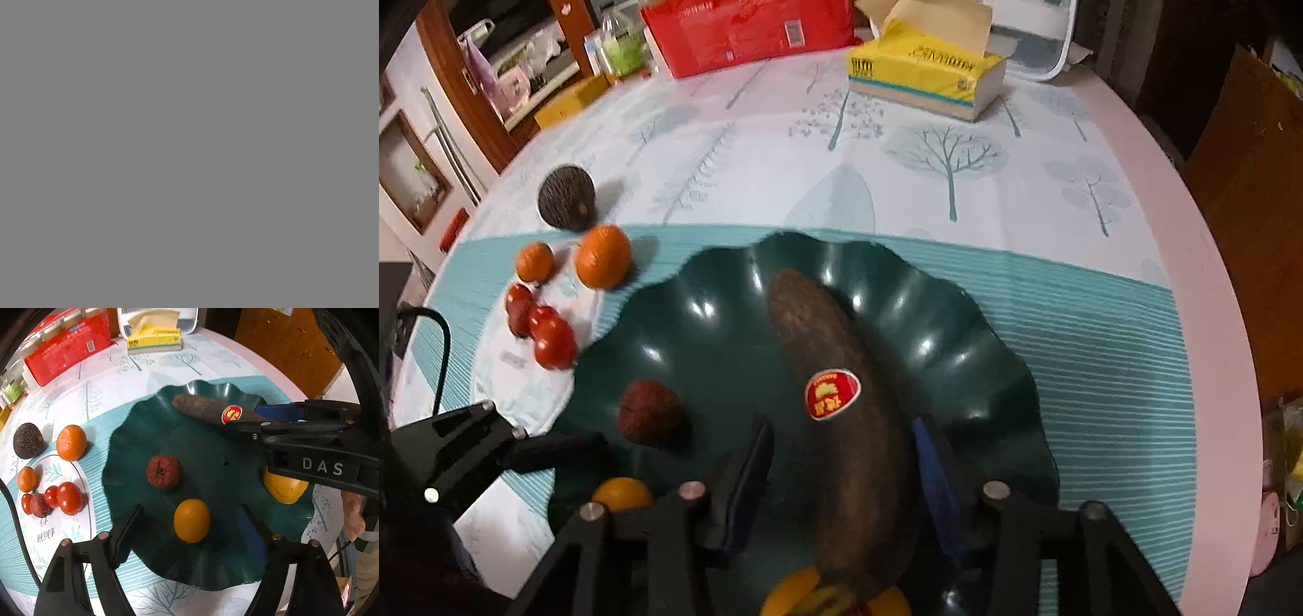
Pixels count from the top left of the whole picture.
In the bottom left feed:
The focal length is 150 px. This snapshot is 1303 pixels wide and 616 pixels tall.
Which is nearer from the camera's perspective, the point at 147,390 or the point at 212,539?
the point at 212,539

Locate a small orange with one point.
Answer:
(26, 479)

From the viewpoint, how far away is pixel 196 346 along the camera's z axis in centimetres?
29.2

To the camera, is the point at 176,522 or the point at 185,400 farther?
the point at 185,400

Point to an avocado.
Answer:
[28,443]

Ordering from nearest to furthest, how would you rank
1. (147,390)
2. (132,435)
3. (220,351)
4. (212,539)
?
(212,539)
(132,435)
(147,390)
(220,351)

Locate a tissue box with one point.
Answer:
[153, 340]

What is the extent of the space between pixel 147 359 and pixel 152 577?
14.96 inches

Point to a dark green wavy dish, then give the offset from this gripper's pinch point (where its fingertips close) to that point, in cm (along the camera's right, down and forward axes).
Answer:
[212,441], offset (2.8, -6.6, 3.3)

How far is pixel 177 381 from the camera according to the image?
0.215 meters

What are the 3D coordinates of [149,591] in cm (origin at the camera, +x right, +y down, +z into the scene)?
(-4.0, 12.2, 10.3)

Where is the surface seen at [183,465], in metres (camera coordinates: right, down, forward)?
(-0.006, -0.003, 0.150)

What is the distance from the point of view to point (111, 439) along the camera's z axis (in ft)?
0.431

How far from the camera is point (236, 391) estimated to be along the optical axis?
0.179m

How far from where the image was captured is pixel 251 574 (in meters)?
0.095

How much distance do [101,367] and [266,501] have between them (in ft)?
1.363

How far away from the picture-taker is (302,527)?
113mm

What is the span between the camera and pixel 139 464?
14.1cm

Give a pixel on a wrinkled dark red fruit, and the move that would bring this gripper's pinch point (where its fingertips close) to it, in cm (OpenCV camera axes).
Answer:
(163,471), offset (-2.0, -3.2, -1.2)

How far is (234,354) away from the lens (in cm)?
29.2

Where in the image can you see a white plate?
[47, 535]

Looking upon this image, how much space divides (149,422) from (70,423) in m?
0.151
